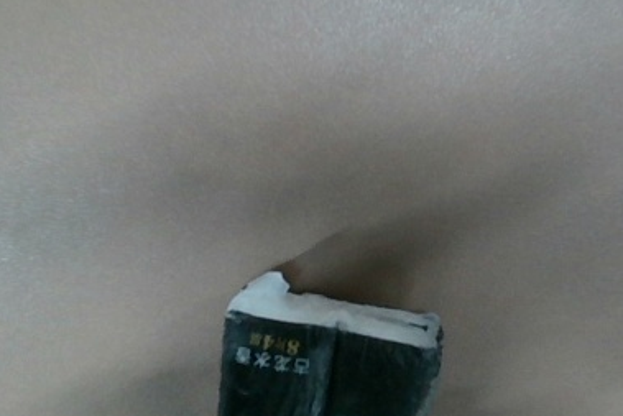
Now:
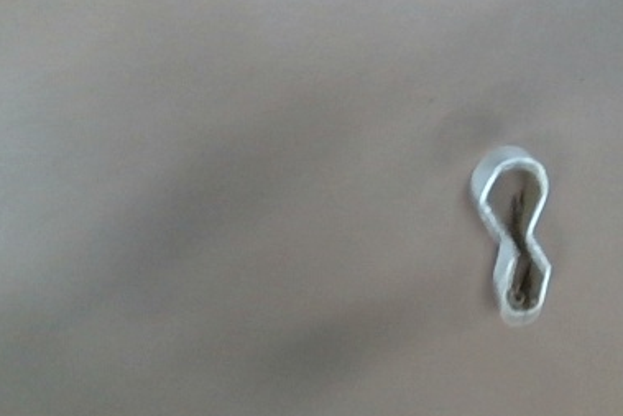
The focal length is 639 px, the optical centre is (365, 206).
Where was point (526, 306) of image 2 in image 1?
out of view
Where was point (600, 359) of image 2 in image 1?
out of view
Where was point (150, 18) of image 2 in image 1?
out of view
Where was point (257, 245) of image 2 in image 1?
out of view
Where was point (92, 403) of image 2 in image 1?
out of view
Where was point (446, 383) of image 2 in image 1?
out of view
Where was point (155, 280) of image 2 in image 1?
out of view
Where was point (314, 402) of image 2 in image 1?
out of view
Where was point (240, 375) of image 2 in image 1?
out of view
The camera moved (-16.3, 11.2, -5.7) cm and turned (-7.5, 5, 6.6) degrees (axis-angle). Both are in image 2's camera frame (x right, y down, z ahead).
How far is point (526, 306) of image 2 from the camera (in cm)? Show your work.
In image 1: out of view, so can't triangulate
Depth by eye ≈ 28.2 cm
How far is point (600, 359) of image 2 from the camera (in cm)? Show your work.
In image 1: out of view, so can't triangulate
Depth by eye ≈ 29.5 cm
